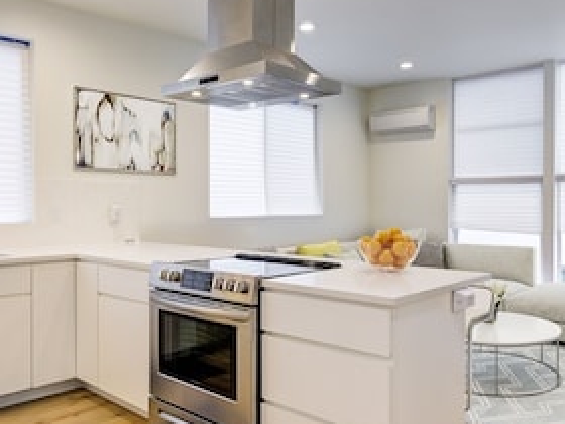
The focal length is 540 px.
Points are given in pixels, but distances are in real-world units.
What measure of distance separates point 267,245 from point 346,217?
1469 mm

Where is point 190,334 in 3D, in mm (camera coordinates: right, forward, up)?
(-454, 2642, -595)

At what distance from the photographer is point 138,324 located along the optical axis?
118 inches

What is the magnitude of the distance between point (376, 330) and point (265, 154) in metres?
3.94

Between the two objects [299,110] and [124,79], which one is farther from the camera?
[299,110]

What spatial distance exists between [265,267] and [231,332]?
16.5 inches

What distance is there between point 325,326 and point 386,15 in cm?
301

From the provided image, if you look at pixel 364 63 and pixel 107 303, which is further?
pixel 364 63

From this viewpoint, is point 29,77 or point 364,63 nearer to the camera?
point 29,77

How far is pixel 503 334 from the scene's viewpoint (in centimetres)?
358

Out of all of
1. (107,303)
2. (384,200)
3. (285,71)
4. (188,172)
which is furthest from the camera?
(384,200)

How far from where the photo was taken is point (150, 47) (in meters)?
4.49

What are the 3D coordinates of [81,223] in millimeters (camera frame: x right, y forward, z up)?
(-1527, 4047, -83)

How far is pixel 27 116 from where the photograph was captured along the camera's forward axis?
3820 millimetres

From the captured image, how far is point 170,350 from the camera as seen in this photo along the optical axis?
2760mm

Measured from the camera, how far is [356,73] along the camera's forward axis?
6257 millimetres

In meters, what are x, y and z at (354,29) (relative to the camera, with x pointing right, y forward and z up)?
(0.60, 4.62, 1.55)

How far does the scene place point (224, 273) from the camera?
243 centimetres

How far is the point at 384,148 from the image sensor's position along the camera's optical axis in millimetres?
6978

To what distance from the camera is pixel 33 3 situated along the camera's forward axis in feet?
12.4

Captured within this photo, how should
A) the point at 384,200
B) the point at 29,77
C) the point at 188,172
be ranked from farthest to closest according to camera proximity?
the point at 384,200 → the point at 188,172 → the point at 29,77

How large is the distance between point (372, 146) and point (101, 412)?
194 inches

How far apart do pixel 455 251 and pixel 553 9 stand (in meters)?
2.75
